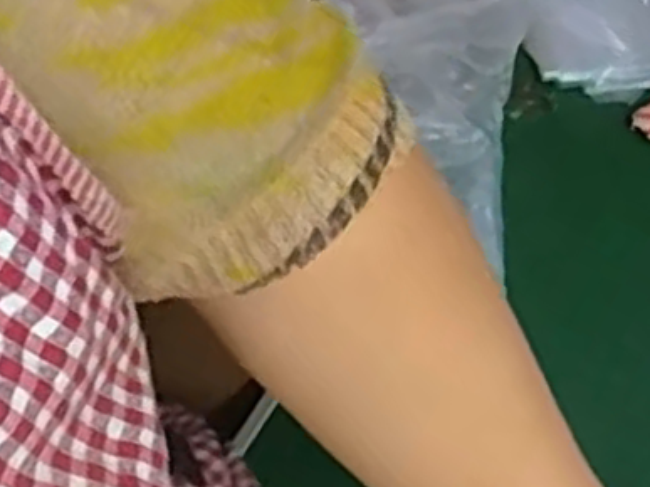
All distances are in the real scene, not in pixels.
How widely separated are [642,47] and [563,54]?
0.050 m

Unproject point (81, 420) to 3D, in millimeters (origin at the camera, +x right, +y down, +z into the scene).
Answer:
(-60, 45, 277)

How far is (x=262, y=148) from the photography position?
0.307m

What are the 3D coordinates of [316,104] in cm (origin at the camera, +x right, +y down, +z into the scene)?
(-0.1, -4.0, 31.4)

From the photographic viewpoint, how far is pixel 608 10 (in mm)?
666

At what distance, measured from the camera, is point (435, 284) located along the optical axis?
1.124 feet

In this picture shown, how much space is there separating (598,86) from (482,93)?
0.399 feet

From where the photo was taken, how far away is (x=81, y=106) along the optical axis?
277 millimetres

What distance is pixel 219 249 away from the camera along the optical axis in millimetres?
331

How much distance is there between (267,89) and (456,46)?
10.76 inches

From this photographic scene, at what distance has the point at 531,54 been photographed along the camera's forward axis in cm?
66.4

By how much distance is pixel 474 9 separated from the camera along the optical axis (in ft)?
1.906

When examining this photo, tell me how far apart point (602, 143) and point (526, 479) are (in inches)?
12.31

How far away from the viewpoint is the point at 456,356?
1.151 ft

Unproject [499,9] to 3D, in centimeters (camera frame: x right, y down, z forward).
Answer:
(9.8, -13.1, 58.1)

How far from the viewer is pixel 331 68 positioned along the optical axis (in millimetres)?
317
